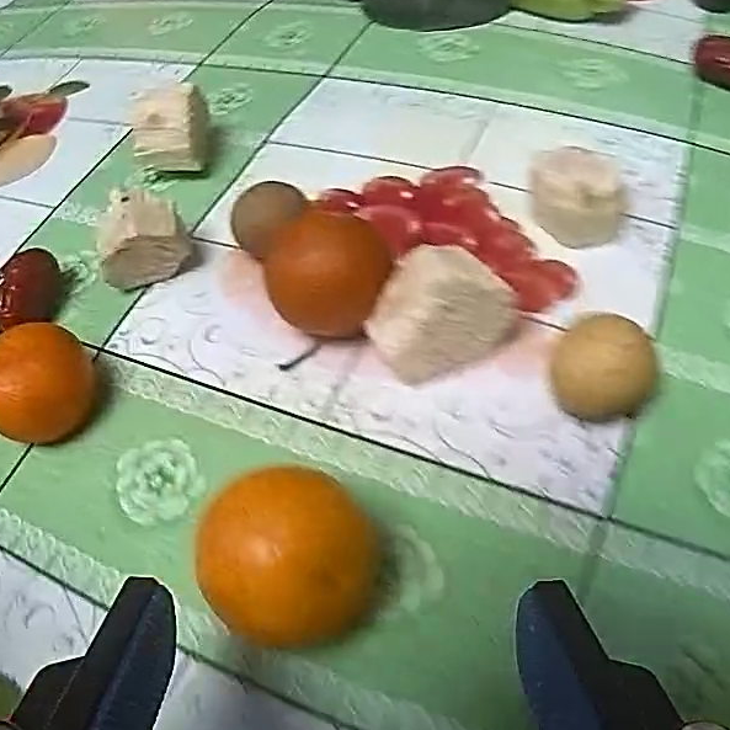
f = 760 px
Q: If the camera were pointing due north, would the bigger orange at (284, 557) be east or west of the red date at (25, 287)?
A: east
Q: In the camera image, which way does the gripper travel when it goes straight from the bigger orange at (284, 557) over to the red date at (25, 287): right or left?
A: left
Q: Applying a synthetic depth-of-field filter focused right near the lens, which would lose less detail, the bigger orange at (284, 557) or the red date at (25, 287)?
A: the bigger orange
